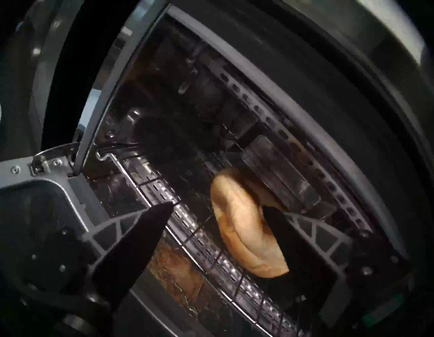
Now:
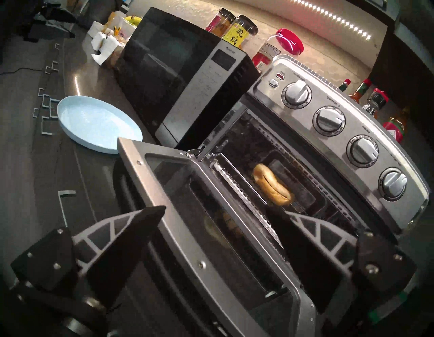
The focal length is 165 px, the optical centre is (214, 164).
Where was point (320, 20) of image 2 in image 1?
out of view
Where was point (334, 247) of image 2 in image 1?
on the gripper
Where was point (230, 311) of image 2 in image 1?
out of view
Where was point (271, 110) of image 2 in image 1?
out of view
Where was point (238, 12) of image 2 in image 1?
out of view
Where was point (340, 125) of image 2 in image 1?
out of view
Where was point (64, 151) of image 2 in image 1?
out of view
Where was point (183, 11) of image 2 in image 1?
out of view
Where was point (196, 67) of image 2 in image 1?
out of view
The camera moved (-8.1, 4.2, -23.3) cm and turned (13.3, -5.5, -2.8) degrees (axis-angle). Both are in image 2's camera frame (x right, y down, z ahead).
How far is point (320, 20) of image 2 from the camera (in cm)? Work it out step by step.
Match in image 1: out of view, so can't triangulate
Depth ≈ 46.9 cm
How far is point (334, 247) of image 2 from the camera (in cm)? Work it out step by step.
Match in image 1: it moves with the camera, so can't triangulate
Depth ≈ 6.1 cm
